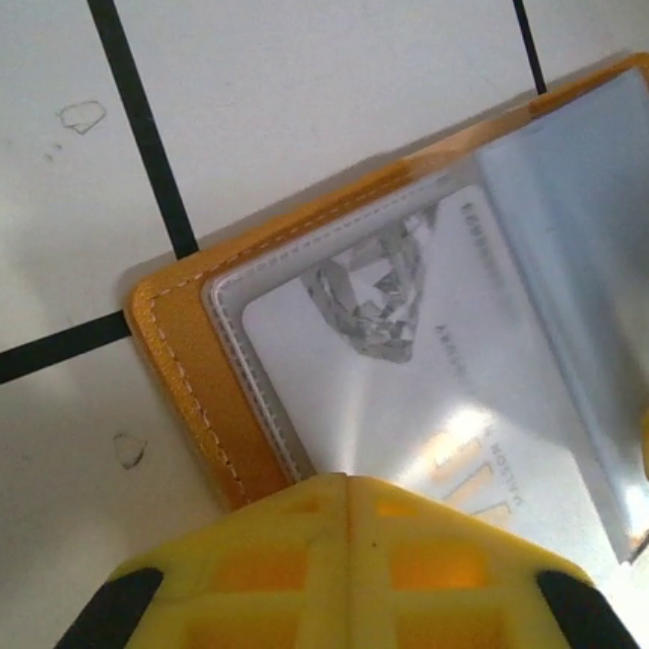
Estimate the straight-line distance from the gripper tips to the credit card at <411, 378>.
approx 2.4 cm
